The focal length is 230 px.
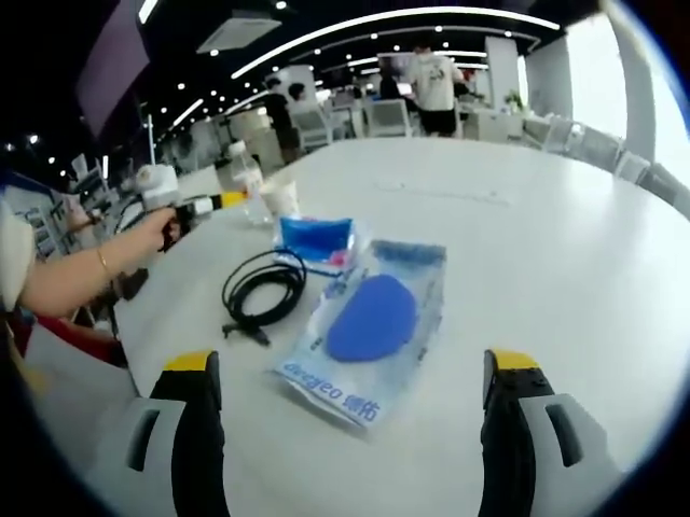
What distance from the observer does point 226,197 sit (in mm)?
363

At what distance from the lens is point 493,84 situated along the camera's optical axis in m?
3.155

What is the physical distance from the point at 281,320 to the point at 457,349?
18.7 centimetres

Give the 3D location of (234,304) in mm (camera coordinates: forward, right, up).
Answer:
(260, -146, -64)

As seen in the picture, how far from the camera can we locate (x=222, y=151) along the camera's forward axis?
13.987 ft

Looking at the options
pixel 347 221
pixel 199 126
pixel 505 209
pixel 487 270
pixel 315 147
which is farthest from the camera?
pixel 199 126

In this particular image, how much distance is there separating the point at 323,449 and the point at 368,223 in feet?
1.056

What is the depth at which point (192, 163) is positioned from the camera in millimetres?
3917

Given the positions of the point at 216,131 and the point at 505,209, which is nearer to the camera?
the point at 505,209

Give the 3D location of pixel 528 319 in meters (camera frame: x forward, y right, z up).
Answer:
(0.176, 0.186, -0.068)

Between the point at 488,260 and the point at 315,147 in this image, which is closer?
the point at 488,260

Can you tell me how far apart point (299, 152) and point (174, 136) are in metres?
3.390

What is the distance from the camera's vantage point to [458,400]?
0.141 metres

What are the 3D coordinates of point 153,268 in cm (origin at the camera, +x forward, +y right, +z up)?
(41.7, -49.2, -3.7)

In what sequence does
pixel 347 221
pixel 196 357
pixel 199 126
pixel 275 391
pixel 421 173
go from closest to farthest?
pixel 196 357
pixel 275 391
pixel 347 221
pixel 421 173
pixel 199 126

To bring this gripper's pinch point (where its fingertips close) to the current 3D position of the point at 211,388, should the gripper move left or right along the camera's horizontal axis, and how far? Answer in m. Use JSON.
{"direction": "left", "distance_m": 0.068}

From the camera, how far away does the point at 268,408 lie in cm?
16.1

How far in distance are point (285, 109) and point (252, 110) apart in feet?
7.591

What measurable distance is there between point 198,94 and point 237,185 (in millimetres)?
5568

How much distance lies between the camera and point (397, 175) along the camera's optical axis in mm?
536

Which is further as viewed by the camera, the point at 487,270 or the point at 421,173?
the point at 421,173

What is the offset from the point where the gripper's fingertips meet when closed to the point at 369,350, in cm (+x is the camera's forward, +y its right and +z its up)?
(6.2, 0.6, -3.0)

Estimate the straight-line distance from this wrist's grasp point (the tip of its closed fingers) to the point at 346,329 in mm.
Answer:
88

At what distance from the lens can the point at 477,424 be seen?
119mm

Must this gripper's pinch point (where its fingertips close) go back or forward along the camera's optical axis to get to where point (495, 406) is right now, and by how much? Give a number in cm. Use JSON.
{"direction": "back", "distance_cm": 7.0}

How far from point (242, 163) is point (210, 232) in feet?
0.685

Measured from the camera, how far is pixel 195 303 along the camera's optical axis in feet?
0.956
